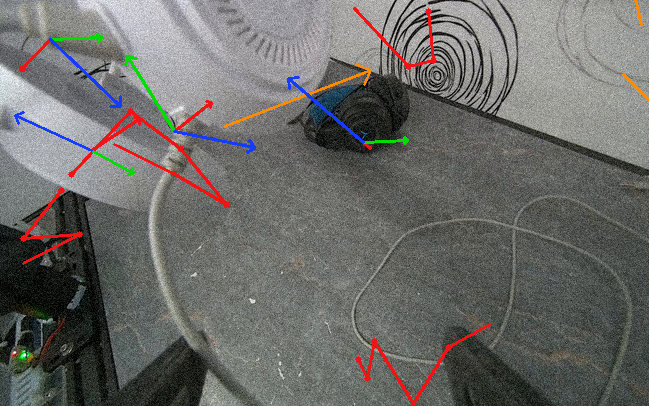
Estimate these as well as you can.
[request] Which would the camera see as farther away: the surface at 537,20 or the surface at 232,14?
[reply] the surface at 537,20
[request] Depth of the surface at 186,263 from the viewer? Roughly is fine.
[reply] approx. 424 mm
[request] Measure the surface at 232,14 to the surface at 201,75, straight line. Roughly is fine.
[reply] approx. 20 mm
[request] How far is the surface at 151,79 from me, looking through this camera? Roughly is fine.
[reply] approx. 76 mm
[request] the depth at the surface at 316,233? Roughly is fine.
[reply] approx. 408 mm
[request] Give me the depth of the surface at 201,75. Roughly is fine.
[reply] approx. 77 mm
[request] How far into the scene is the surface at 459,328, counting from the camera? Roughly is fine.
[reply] approx. 91 mm
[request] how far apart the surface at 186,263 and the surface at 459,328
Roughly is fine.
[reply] approx. 437 mm
